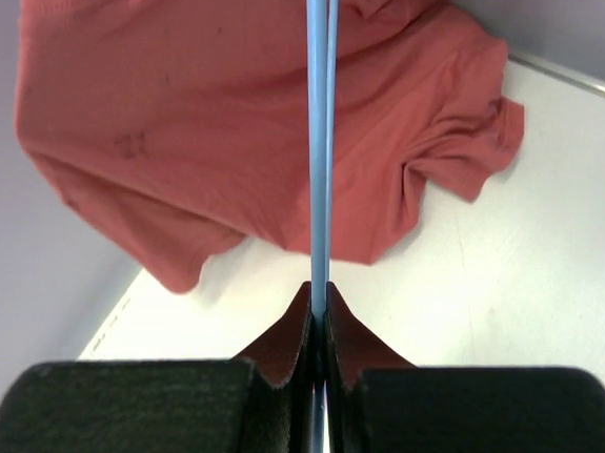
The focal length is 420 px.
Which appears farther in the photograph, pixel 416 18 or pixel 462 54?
pixel 416 18

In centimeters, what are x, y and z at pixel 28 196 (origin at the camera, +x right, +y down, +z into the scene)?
(-30.0, -3.3, 46.6)

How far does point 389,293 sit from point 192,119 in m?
0.268

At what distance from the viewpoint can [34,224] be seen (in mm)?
487

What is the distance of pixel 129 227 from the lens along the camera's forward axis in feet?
1.296

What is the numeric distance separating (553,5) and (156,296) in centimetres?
58.6

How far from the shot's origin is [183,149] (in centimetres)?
38.3

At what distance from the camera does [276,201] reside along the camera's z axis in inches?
18.62

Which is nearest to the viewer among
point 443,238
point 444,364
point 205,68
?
point 205,68

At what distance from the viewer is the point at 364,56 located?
0.483 m

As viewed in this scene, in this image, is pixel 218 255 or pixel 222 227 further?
pixel 218 255

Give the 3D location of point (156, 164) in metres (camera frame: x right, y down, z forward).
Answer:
(-0.126, -0.053, 0.363)

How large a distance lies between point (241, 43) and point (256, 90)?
2.75 inches

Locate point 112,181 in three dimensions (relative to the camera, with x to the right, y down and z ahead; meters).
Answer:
(-0.161, -0.038, 0.359)

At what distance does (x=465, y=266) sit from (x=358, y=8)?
282 mm

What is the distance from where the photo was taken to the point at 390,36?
1.562 feet

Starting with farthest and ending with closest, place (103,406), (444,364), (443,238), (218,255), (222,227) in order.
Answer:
1. (218,255)
2. (222,227)
3. (443,238)
4. (444,364)
5. (103,406)

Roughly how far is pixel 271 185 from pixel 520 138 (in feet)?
0.888

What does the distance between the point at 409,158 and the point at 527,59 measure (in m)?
0.194

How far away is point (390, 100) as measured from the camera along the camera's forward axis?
0.489 meters

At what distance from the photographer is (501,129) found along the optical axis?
16.87 inches

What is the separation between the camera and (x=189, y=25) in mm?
307

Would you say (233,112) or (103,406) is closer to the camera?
(103,406)
